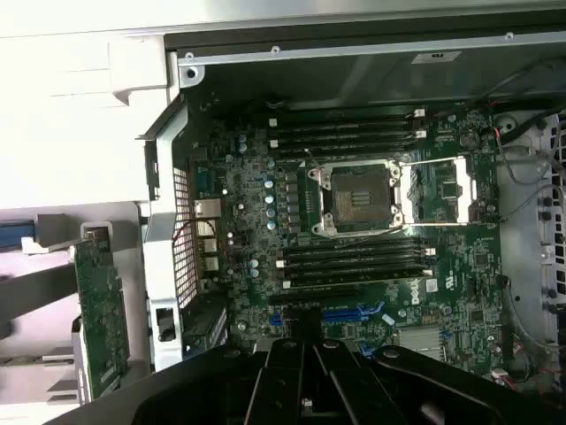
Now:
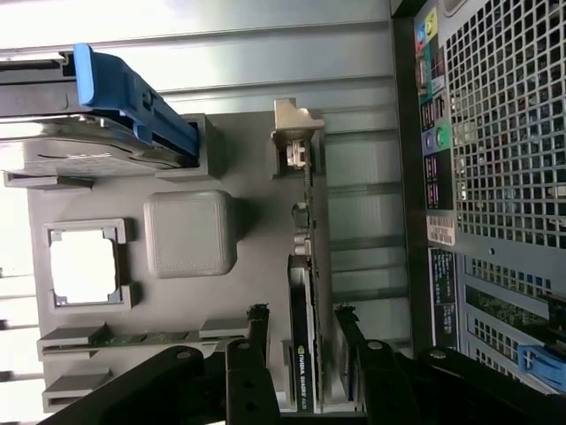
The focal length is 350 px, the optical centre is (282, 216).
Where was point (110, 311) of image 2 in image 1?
out of view
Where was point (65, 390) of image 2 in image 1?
out of view
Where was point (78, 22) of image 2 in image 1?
out of view
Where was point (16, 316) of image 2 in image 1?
out of view
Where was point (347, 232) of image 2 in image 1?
hidden
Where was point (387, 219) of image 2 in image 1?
hidden
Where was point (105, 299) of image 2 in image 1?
out of view
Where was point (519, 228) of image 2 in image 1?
hidden
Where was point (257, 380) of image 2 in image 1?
on the gripper
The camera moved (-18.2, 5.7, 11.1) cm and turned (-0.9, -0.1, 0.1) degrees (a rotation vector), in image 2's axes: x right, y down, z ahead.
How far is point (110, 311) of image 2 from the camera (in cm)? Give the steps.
In image 1: out of view, so can't triangulate
Depth by eye: about 24.6 cm
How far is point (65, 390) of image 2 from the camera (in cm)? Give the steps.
In image 1: out of view, so can't triangulate
Depth by eye: about 23.8 cm
